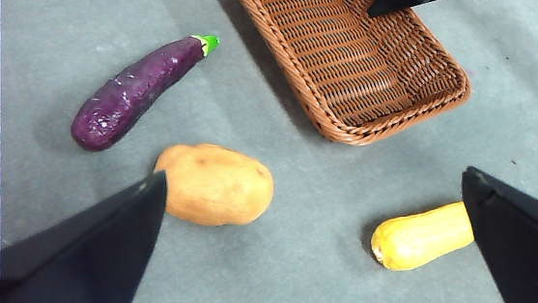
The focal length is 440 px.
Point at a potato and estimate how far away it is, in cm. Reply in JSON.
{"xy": [217, 186], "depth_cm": 32.0}
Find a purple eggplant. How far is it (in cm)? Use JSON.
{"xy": [106, 117], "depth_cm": 34.5}
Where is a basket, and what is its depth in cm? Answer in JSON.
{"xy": [368, 76], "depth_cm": 50.7}
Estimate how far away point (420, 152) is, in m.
0.48
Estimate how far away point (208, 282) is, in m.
0.33
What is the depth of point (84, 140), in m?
0.34
